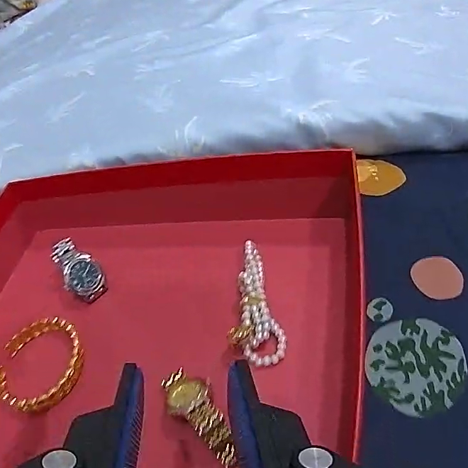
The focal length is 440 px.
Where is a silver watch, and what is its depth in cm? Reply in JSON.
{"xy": [85, 281], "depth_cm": 26.2}
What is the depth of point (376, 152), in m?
0.28
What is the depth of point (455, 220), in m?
0.23
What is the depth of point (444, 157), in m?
0.26
